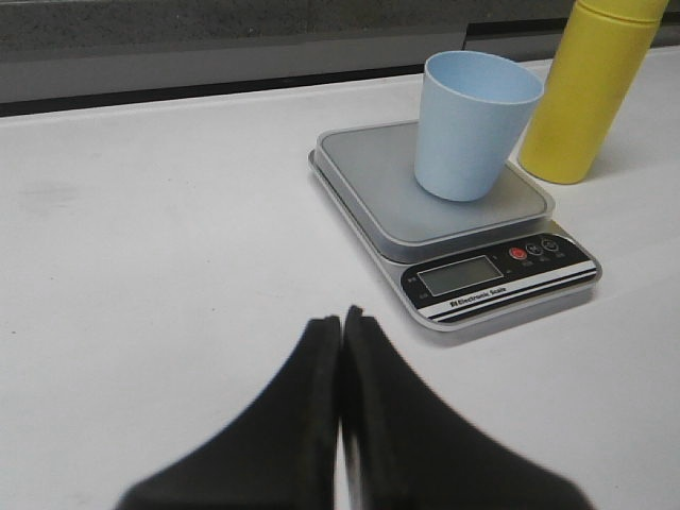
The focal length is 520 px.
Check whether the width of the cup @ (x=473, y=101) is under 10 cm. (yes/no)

yes

